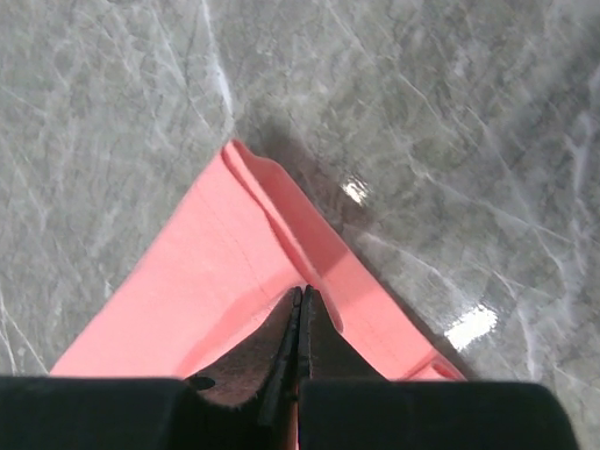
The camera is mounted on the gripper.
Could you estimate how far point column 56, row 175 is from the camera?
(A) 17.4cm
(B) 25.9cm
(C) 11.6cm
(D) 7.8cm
B
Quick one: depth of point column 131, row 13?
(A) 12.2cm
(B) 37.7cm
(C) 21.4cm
C
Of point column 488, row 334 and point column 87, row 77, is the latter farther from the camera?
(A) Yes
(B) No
A
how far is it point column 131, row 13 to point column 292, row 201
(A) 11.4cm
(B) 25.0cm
A
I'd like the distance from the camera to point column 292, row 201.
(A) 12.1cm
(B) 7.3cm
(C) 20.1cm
C
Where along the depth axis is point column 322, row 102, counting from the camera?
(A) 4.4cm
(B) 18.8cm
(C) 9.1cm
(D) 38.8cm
B
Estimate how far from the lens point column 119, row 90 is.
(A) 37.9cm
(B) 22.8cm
B
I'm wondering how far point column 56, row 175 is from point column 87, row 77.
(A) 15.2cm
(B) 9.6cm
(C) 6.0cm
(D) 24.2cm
C
